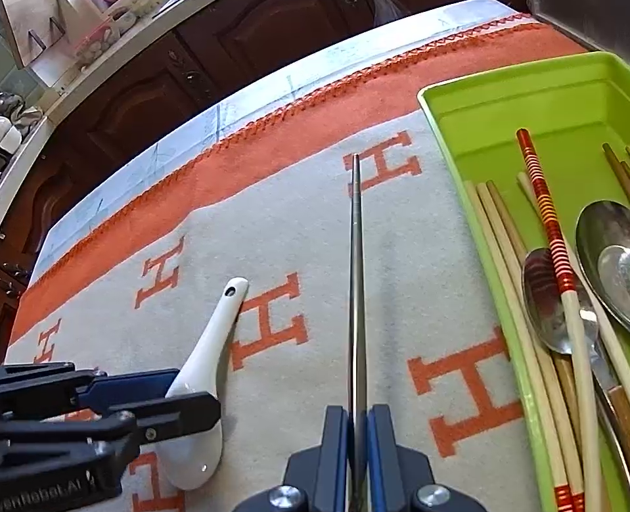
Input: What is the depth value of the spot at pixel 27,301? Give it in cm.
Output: 41.4 cm
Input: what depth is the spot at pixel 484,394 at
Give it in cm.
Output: 13.9 cm
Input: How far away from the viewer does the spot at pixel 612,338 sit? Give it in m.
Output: 0.117 m
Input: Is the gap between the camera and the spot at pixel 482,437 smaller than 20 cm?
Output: Yes
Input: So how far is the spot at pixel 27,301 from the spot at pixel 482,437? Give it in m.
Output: 0.516 m
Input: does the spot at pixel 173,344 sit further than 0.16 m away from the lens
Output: Yes
